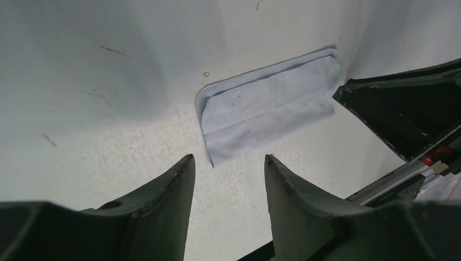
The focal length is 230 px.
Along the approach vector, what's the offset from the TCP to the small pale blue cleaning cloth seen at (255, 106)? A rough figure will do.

roughly 59 millimetres

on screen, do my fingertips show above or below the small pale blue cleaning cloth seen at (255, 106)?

below

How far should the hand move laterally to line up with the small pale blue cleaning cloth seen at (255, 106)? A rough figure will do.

21 millimetres to the right

